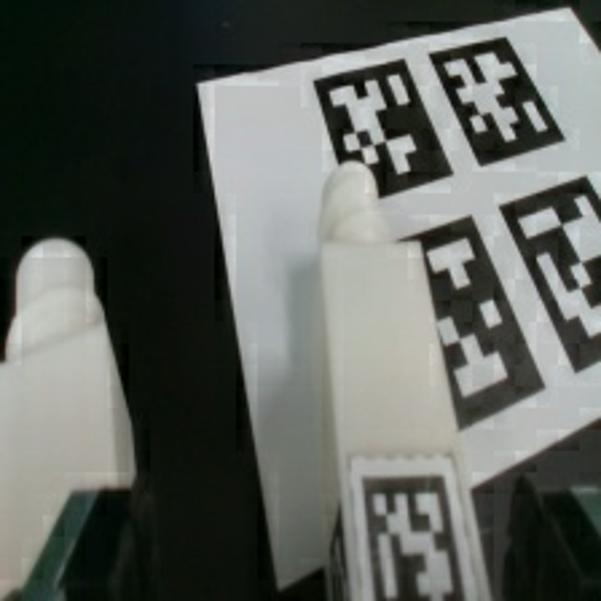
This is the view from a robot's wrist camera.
Distance of point (x=379, y=63) from the lens in m?
0.207

Find the depth of point (x=570, y=344). (Unit: m)
0.155

At what distance from the camera does point (x=511, y=328) appear in m?
0.155

